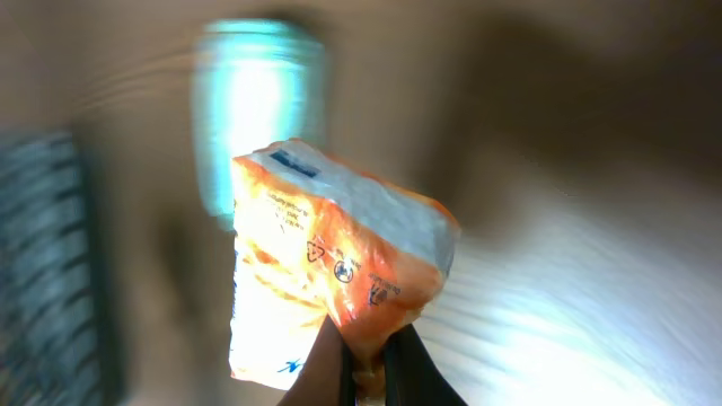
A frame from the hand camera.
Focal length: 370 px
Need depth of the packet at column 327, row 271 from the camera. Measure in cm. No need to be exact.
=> 8 centimetres
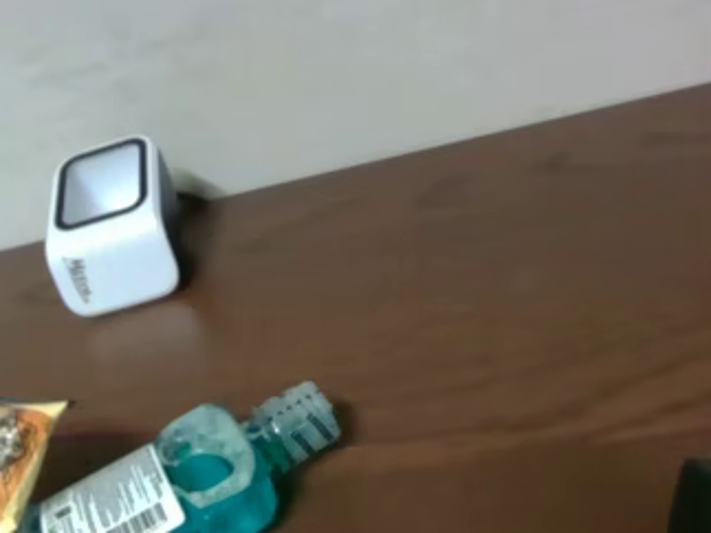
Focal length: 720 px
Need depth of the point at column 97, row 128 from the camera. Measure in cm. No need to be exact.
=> 59 centimetres
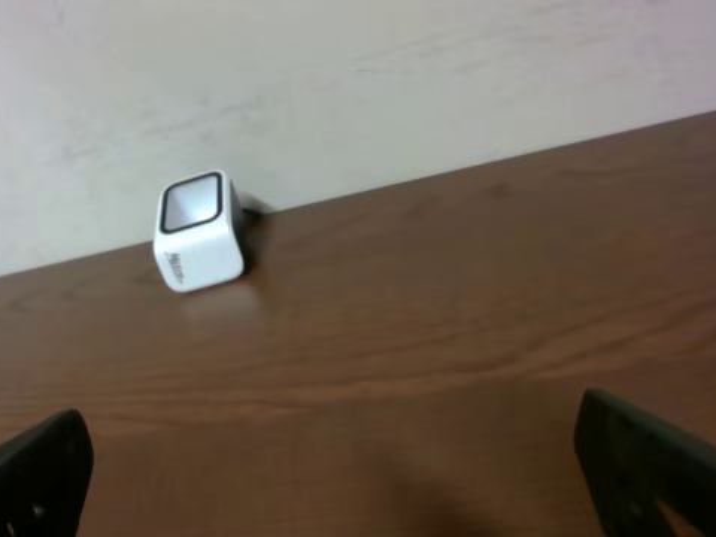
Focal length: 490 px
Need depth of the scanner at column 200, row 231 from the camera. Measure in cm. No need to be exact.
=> 47 centimetres
